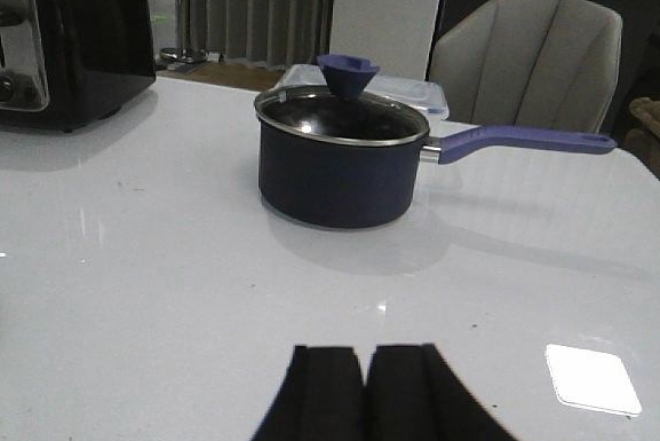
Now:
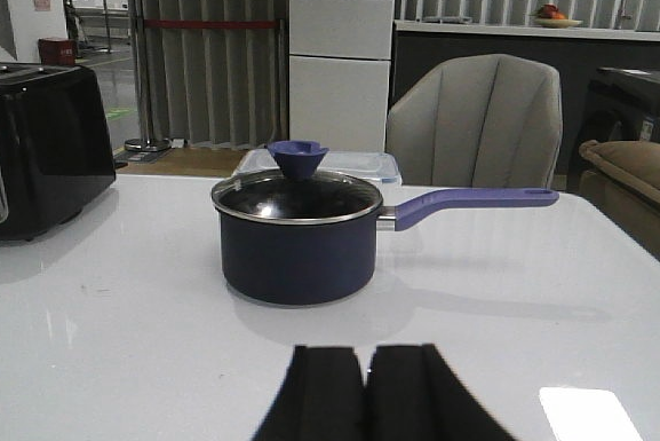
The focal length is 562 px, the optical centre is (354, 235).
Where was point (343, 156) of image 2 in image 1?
[390, 81]
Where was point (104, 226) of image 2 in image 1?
[142, 126]
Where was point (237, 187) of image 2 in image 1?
[281, 98]
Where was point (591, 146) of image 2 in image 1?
[643, 103]
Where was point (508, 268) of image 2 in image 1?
[548, 216]
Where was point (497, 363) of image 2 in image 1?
[528, 307]
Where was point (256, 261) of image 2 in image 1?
[294, 178]
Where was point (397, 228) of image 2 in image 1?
[441, 161]
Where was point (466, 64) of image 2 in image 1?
[524, 0]
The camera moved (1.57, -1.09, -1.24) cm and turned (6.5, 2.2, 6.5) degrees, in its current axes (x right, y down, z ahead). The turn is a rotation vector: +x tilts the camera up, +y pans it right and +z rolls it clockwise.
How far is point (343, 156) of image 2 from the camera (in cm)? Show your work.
In image 1: (390, 81)
Lens distortion: small
Without the rotation = (390, 81) rotated by (-6.5, -2.2, -6.5) degrees = (354, 146)
Shift in x = 354 - 343 = 11 px
Pixels from centre = 354 - 354 = 0 px
Depth = (focal length * move right - pixels from centre * move ahead) / shift = (562 * 1.57 - 0 * (-1.24)) / 11 = (882.34 - 0) / 11 = 882.34 / 11 = 80.2 cm
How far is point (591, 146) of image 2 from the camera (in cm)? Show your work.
In image 1: (643, 103)
Lens distortion: small
Without the rotation = (643, 103) rotated by (-6.5, -2.2, -6.5) degrees = (598, 141)
Shift in x = 598 - 591 = 7 px, too small to triangulate
Depth by eye: about 205.9 cm
